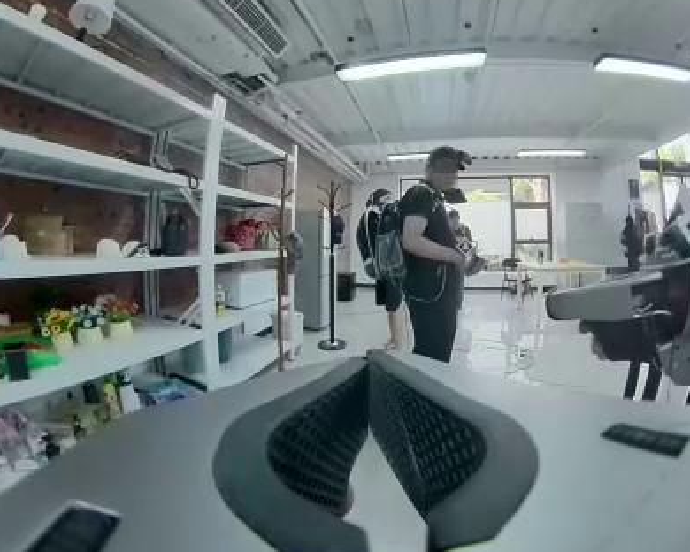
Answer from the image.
**camera to the spot at pixel (156, 23) distance pls
Round it.**
roughly 1.1 m

**depth check: the spot at pixel (209, 29) vs the spot at pixel (347, 87), which is farther**
the spot at pixel (347, 87)

**Find the distance between the spot at pixel (577, 186) and the camera. Round it.**
roughly 4.3 m

**Any idea how far the spot at pixel (347, 87) is from the spot at pixel (156, 23)? Round it.**
roughly 2.0 m

**In terms of distance to the camera, which is greater: the spot at pixel (273, 183) or the spot at pixel (505, 314)?**
the spot at pixel (505, 314)

